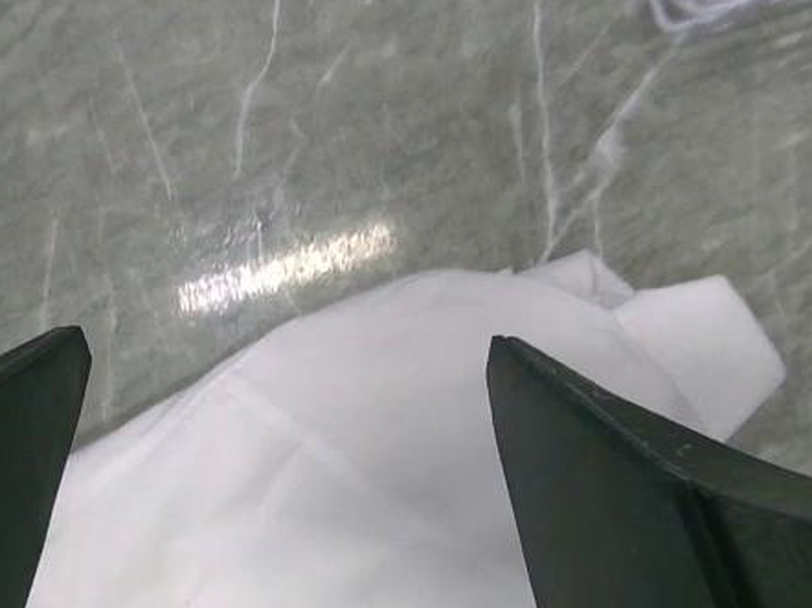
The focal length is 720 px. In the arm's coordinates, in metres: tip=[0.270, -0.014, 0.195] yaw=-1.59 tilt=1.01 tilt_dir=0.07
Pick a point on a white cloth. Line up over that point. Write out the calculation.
White cloth: at (293, 529)
Spot straight below the gripper: (348, 350)
Gap right in the image: about -0.024 m
Gap up in the image: about -0.074 m
Image right, in the arm's axes = (cos(yaw), sin(yaw)) = (cos(-1.59), sin(-1.59)) = (-0.019, -1.000)
Image up, in the arm's axes = (-sin(yaw), cos(yaw)) = (1.000, -0.019)
Move = gap right * image right + gap up * image up = -0.024 * (-0.019, -1.000) + (-0.074) * (1.000, -0.019) = (-0.074, 0.025) m
Target = tip + move = (0.270, -0.014) + (-0.074, 0.025) = (0.196, 0.011) m
Length of the move = sqrt((-0.074)^2 + 0.025^2) = 0.078 m
Lined up already (within 0.02 m)? 0.078 >= 0.02, so no
